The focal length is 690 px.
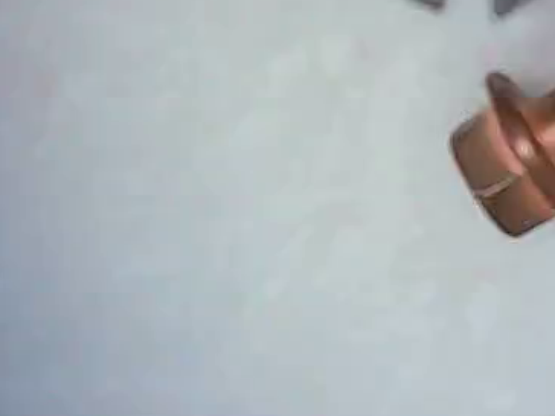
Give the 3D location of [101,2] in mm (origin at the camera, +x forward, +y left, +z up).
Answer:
(203, 53, 62)

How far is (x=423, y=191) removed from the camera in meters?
0.185

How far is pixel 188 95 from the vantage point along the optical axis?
193mm

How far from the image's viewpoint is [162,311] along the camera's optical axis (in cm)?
17.2

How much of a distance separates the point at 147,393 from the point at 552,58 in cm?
14.4

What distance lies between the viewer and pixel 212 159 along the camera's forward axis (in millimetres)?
186

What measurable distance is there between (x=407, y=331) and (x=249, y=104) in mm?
74

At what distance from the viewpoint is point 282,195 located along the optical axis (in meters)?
0.183

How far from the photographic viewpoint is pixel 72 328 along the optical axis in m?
0.170

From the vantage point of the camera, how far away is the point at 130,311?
17.1cm

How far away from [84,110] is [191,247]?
5.1 cm

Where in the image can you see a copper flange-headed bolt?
(529, 168)

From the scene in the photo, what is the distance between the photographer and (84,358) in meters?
0.168

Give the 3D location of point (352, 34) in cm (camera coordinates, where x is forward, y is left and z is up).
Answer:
(20.1, -2.2, 5.1)
